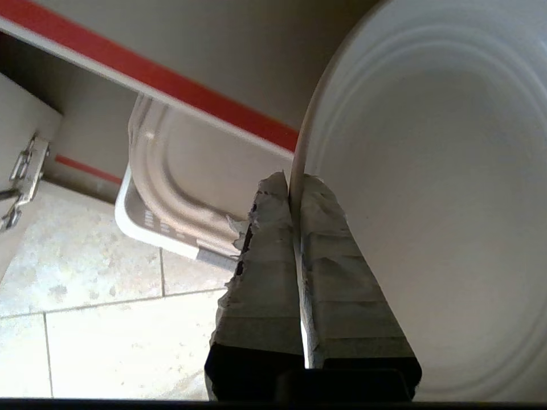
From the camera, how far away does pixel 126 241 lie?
59.1 centimetres

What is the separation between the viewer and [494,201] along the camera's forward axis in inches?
7.90

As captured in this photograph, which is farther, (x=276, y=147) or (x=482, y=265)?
(x=482, y=265)

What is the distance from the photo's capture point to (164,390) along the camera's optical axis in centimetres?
63.1

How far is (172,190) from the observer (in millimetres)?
240

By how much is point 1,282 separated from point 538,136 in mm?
655

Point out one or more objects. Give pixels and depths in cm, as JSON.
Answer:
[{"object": "red-edged shelf", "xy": [141, 68], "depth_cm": 12.6}]

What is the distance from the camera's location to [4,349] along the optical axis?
0.54 meters

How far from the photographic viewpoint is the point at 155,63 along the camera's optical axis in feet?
0.42

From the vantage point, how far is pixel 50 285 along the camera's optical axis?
0.55m

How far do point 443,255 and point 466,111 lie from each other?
0.07m

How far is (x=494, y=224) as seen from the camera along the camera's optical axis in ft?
0.66

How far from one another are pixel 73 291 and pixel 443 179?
56.8 centimetres

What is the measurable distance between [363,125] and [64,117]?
1.466 ft

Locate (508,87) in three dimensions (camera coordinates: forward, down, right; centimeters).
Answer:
(18.9, -5.9, 11.9)

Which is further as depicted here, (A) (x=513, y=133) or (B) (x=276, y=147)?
(A) (x=513, y=133)

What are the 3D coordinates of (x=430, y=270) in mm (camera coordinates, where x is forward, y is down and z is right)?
(192, 34, 81)

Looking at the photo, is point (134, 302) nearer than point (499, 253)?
No
